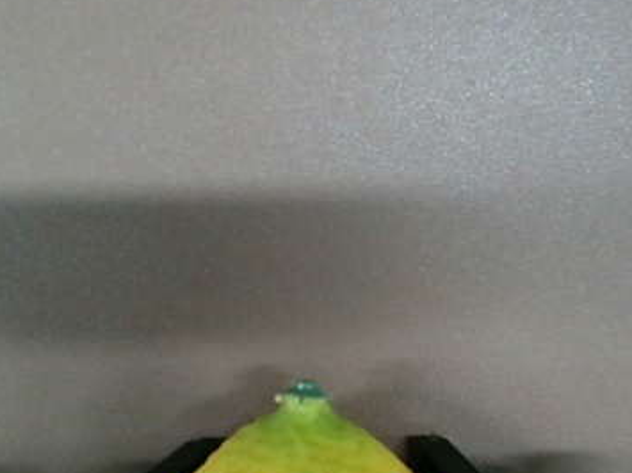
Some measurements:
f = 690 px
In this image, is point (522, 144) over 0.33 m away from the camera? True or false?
False.
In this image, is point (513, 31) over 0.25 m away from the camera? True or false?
False.
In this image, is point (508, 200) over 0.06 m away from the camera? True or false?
True.
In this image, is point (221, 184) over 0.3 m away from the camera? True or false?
False.
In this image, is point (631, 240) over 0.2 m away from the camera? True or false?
False.
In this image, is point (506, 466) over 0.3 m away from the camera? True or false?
False.
